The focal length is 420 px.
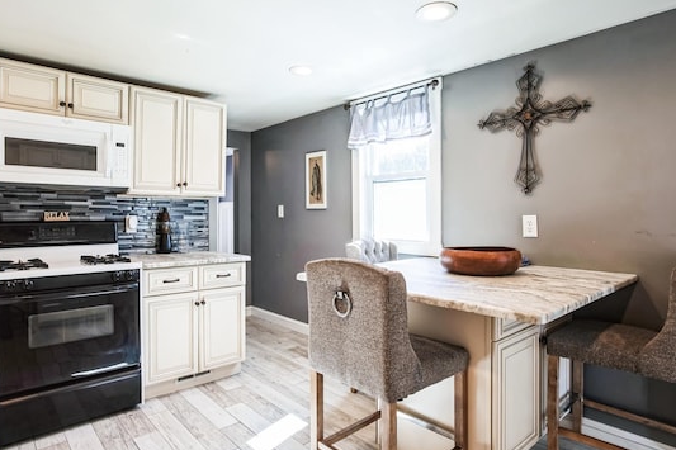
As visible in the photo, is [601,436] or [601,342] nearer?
[601,342]

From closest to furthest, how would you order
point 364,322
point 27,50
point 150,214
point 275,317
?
point 364,322 → point 27,50 → point 150,214 → point 275,317

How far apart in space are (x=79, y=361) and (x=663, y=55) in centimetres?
344

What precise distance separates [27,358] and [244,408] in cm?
122

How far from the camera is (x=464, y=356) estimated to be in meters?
1.65

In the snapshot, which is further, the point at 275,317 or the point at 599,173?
the point at 275,317

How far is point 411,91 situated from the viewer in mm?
3037

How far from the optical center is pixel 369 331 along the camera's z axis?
1416mm

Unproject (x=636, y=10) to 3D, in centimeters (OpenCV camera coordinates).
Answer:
(142, -103, 206)

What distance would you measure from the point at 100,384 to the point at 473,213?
2.51m

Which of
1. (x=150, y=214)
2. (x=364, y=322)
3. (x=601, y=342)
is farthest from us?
(x=150, y=214)

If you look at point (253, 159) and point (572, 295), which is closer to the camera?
point (572, 295)

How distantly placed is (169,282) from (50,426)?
982mm

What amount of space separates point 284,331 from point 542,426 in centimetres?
262

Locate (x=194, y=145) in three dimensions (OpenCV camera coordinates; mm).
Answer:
(-1087, -605, 3066)

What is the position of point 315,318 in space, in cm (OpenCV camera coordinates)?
(-9, 37, 163)

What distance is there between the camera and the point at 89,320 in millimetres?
2321

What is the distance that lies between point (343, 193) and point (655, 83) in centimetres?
220

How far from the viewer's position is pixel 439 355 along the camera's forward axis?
157cm

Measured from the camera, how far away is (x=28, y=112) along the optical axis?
7.60 ft

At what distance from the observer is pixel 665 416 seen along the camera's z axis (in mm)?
2151

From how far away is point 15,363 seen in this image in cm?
207

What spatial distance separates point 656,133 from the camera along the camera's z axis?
6.96 feet
